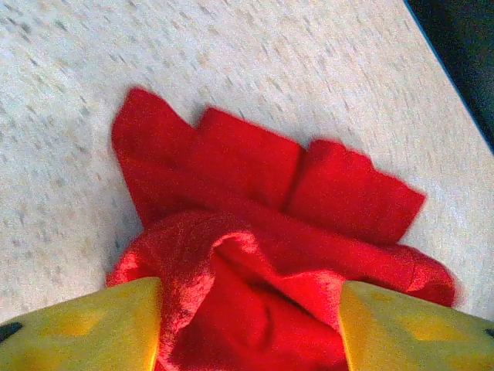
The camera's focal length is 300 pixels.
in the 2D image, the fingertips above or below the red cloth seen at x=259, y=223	Below.
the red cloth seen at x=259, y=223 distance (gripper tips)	0.063 m.
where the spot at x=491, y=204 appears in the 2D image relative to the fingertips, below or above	Above.
